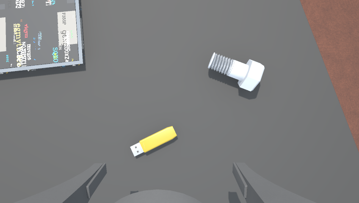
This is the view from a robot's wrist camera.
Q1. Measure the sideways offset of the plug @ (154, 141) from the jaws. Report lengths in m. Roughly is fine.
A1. Roughly 0.02 m left for the plug @ (154, 141).

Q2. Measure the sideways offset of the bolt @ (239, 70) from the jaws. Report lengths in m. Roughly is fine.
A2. Roughly 0.07 m right for the bolt @ (239, 70).

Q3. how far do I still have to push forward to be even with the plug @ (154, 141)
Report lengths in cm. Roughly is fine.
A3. Roughly 7 cm ahead of the tips.

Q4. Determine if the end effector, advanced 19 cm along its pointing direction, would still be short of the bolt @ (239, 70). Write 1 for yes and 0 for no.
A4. 0

